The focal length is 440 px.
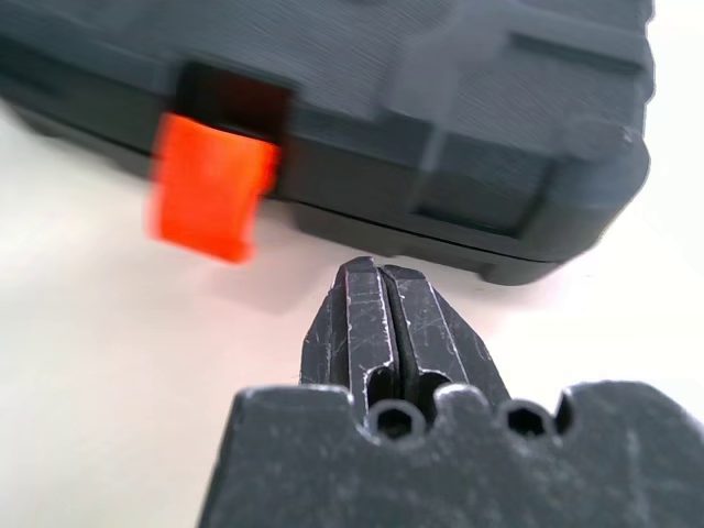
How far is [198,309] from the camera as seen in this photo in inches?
6.05

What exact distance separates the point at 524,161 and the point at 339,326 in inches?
3.08

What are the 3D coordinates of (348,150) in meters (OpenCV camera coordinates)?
(0.000, -0.031, 0.122)

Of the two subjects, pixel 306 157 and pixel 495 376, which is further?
pixel 306 157

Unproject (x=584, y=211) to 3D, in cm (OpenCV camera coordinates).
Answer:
(6.8, -1.4, 12.4)

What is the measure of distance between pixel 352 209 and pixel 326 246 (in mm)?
30

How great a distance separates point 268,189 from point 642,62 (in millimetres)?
125

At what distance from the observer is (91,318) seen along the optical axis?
0.153m

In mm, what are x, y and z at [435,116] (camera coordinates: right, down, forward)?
(24, -40, 119)

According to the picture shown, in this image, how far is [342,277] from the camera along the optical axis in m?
0.085

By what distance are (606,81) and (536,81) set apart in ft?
0.076

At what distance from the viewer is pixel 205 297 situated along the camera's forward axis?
15.5 centimetres

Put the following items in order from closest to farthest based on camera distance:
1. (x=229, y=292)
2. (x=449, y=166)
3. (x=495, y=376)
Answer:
(x=495, y=376) → (x=449, y=166) → (x=229, y=292)

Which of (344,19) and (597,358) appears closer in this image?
(344,19)

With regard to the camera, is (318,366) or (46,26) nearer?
(318,366)

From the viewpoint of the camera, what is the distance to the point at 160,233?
127 mm

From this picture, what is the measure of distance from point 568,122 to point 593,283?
8.0 centimetres

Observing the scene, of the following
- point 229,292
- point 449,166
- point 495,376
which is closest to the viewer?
point 495,376

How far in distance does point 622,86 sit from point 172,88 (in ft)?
0.441

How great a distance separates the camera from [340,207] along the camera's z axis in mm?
142

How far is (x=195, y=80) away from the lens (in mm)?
124

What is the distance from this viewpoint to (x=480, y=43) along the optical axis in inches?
5.22

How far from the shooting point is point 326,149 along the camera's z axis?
0.123m
